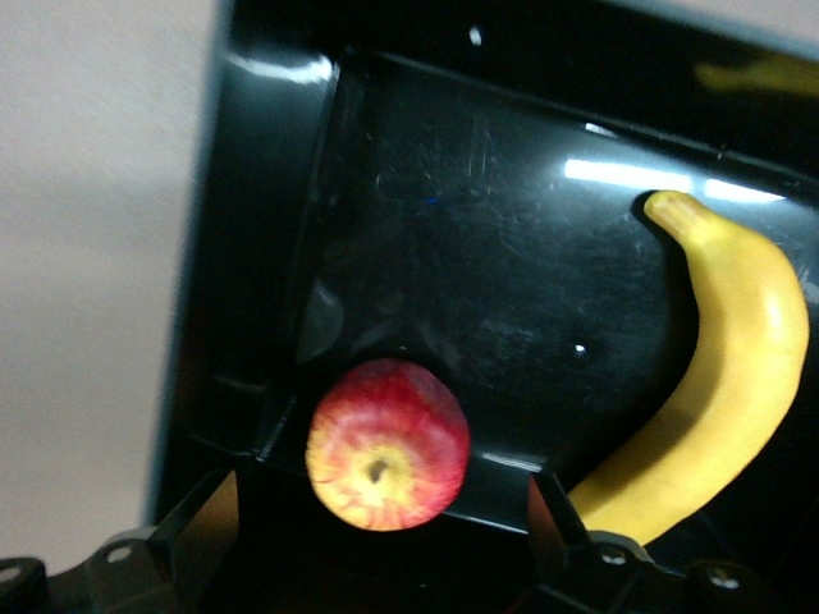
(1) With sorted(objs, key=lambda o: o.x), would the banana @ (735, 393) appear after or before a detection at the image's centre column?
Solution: after
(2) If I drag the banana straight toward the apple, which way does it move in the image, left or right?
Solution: left
